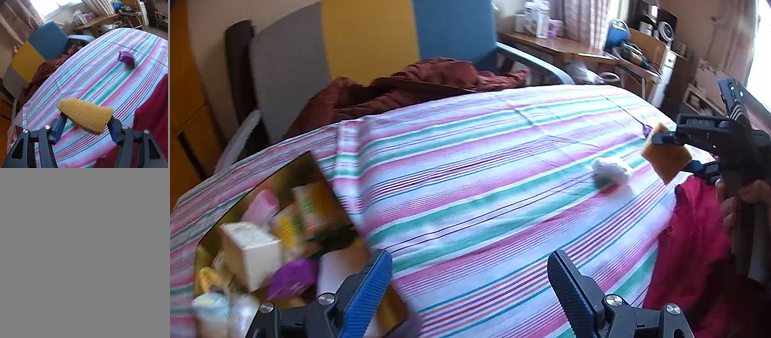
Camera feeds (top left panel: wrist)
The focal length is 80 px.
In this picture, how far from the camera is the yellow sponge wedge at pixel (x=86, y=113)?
85 millimetres
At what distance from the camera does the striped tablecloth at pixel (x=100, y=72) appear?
264 millimetres
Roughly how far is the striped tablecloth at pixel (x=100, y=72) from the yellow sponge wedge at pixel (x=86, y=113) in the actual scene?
200 millimetres
